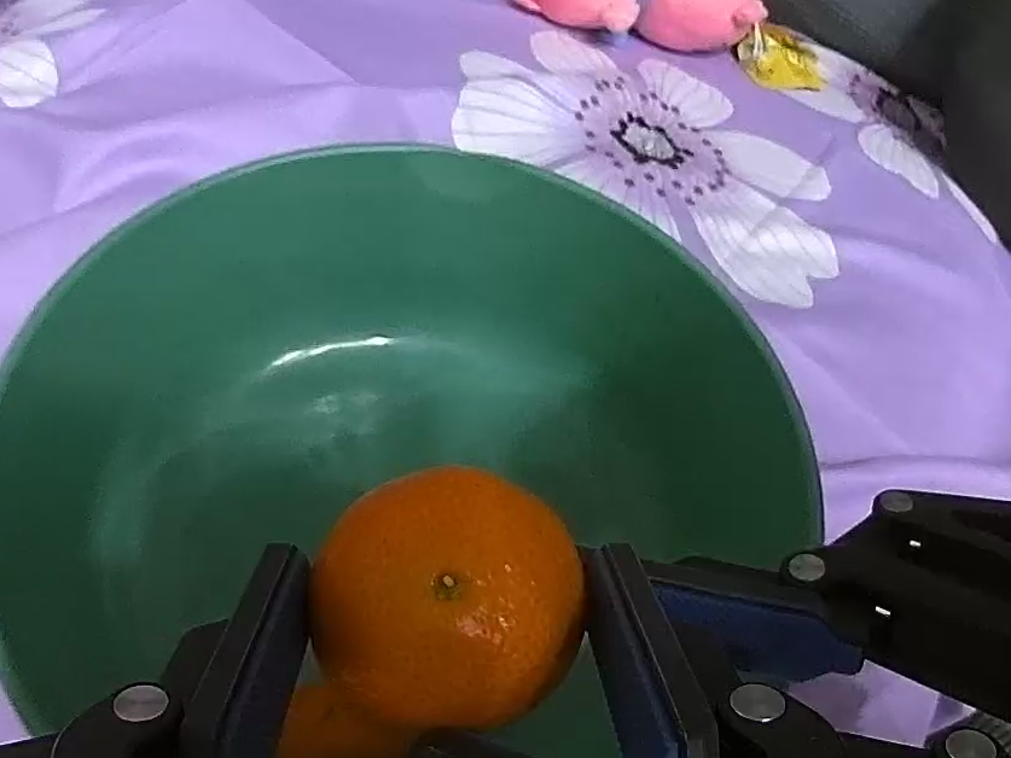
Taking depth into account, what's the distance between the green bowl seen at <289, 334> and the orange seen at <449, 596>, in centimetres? 16.2
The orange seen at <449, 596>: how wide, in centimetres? 4.1
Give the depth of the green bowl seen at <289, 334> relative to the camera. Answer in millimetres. 245
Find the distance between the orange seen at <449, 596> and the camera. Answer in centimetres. 10.0
